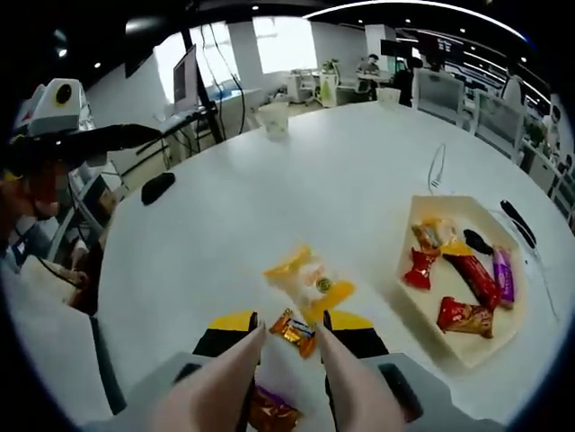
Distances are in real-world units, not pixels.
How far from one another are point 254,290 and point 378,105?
82.4 centimetres

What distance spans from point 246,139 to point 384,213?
39.9 cm

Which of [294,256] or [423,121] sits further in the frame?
[423,121]

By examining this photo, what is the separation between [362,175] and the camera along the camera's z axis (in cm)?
28.3

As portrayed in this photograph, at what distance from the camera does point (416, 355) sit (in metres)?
0.106

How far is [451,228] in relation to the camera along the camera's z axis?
149mm

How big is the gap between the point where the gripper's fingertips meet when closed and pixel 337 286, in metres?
0.042

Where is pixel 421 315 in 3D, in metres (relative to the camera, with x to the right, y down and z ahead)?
(0.121, 0.085, 0.129)

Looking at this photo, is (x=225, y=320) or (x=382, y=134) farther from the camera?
(x=382, y=134)

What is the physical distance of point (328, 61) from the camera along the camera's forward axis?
102.27 inches

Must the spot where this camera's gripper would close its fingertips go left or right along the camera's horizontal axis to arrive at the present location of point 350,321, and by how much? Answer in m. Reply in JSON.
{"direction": "right", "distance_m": 0.021}

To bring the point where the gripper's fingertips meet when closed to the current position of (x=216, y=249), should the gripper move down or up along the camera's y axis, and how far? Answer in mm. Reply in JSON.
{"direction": "up", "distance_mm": 23}

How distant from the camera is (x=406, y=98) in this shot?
1310mm

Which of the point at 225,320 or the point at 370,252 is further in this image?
the point at 370,252

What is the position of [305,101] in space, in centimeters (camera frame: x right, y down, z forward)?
(33.9, -280.3, 372.3)

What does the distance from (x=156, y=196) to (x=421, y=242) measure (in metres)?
0.470

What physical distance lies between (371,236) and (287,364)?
0.517 feet

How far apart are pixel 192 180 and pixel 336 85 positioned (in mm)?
3478

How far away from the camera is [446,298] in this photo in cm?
12.1

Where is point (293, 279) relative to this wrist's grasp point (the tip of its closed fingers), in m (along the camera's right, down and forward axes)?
(-0.009, -0.006, 0.035)

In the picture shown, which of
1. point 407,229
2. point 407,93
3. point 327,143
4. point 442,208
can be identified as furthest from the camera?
point 407,93

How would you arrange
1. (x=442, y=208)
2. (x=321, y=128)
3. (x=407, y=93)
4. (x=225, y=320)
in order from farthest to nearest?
1. (x=407, y=93)
2. (x=321, y=128)
3. (x=442, y=208)
4. (x=225, y=320)

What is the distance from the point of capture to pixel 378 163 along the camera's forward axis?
0.304m

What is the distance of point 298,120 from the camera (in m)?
0.525

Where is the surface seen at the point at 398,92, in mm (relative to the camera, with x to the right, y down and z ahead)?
(462, -559, 570)

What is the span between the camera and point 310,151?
1.179 ft

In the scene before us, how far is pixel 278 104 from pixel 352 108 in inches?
14.11
